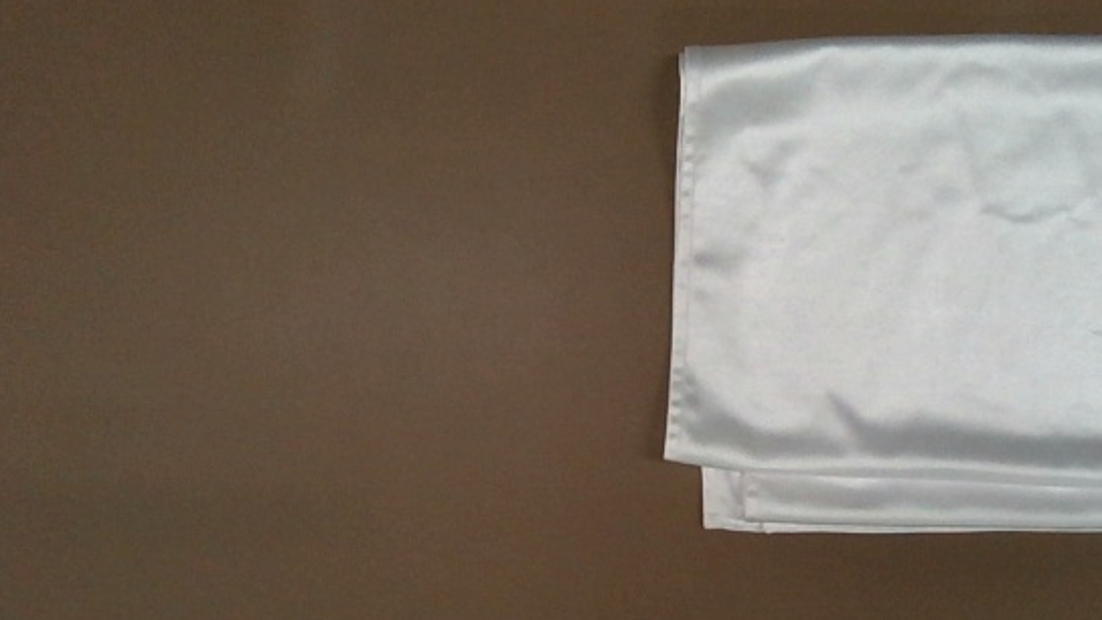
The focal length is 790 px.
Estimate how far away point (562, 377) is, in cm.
59.7
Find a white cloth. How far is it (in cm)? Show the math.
Pixel: (987, 268)
Endpoints: (981, 37), (981, 529)
Size in pixels = 529 - 37 = 492 px
Actual size ≈ 35.8 cm
Depth = focal length × actual size / size in pixels = 790 × 35.8 / 492 = 57.5 cm
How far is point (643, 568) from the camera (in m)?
0.597
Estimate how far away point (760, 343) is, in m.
0.583
